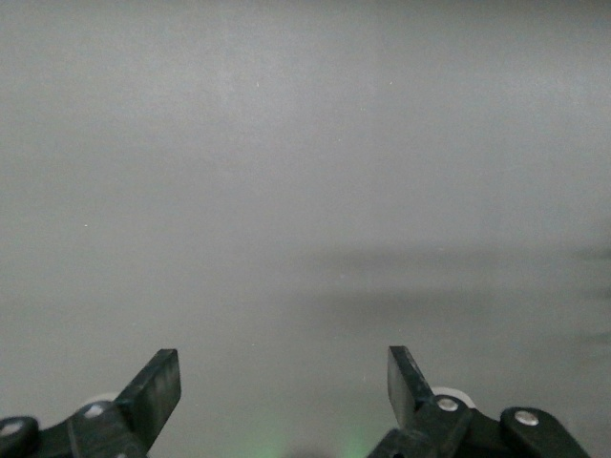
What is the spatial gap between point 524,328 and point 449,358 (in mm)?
130

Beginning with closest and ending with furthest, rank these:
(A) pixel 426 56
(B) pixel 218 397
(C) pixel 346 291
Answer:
(A) pixel 426 56 < (C) pixel 346 291 < (B) pixel 218 397

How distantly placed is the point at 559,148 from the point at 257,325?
1.741 feet

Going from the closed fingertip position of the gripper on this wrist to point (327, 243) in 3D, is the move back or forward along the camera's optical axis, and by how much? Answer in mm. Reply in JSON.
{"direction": "forward", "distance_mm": 403}

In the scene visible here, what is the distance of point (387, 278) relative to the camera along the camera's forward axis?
0.579 m

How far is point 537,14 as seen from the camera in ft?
1.635

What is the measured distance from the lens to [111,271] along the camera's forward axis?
577 mm

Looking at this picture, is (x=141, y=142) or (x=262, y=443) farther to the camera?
(x=262, y=443)

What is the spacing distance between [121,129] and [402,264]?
463mm

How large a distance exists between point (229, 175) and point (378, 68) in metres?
0.260

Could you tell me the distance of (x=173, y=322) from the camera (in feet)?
1.955

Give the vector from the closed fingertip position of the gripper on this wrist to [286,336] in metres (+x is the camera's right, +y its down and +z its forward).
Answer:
(-0.025, 0.105, 0.437)

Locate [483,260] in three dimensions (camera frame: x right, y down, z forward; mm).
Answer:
(272, 43, 574)

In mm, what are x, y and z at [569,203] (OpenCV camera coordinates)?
(394, -44, 554)

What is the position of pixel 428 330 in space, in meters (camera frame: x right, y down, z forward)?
(0.194, 0.158, 0.599)

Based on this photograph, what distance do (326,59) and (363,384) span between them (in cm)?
51.0

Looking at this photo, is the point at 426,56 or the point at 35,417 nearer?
the point at 426,56

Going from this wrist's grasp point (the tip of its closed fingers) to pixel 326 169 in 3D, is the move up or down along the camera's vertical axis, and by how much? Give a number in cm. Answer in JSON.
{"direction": "up", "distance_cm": 15.6}

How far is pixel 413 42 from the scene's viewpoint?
50.6 cm

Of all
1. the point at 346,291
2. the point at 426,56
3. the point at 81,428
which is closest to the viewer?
the point at 81,428

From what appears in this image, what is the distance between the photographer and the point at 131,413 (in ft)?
0.374

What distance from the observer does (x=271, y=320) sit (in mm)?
595

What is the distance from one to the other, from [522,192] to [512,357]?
0.900 feet

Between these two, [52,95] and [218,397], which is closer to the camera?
[52,95]

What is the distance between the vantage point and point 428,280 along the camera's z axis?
0.580 m

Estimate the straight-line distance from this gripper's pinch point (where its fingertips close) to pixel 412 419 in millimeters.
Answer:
71

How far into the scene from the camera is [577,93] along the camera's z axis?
52.0cm
